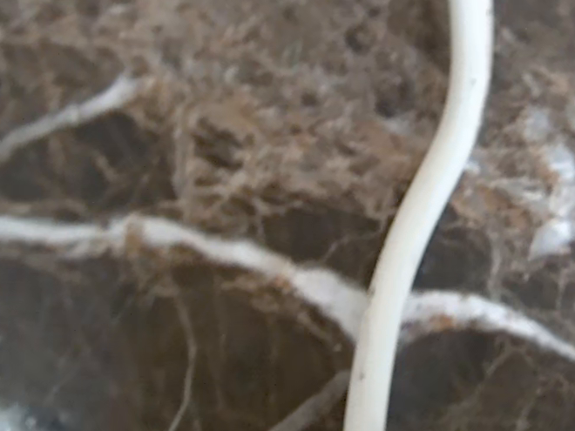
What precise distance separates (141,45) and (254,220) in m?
0.031

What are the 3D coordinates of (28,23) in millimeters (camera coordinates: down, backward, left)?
(-27, -89, 37)

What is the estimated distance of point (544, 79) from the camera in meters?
0.100

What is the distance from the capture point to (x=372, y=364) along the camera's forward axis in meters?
0.097

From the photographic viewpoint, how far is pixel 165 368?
96mm

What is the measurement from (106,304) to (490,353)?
0.214 feet

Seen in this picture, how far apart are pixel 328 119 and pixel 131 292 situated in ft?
0.131

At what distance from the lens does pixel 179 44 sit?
92 mm

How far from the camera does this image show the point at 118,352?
95 mm

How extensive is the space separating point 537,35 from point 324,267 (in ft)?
0.177

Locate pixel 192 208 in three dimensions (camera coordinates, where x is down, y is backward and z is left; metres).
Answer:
(-0.001, -0.094, 0.014)

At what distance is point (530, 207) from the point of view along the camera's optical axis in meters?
0.101

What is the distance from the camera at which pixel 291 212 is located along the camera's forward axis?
0.316 ft

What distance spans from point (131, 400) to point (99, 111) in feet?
0.138

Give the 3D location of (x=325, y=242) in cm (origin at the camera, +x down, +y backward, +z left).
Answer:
(0.4, -9.7, -0.7)

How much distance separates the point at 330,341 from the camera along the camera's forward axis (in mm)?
99

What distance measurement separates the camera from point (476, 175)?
0.326ft

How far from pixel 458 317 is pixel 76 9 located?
0.078 m
